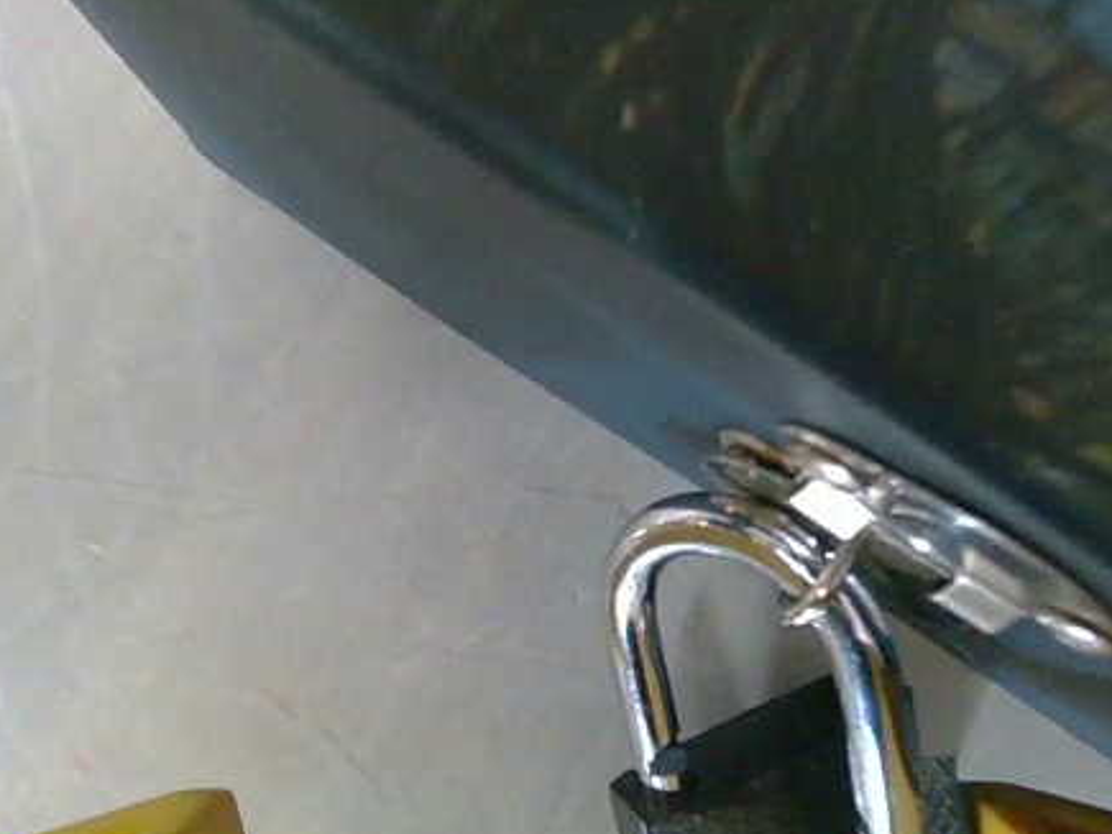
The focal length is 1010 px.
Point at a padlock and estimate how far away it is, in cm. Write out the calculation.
Location: (770, 827)
Edge pixels: (618, 781), (910, 745)
Size in the image = √((910 − 618)² + (781 − 745)²) = 294 px
Physical size ≈ 2.7 cm
Distance = focal length × physical size ÷ size in the image = 1010 × 2.7 ÷ 294 = 9.3 cm
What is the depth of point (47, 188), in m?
0.115
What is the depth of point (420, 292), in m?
0.106
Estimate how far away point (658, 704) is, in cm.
9.1
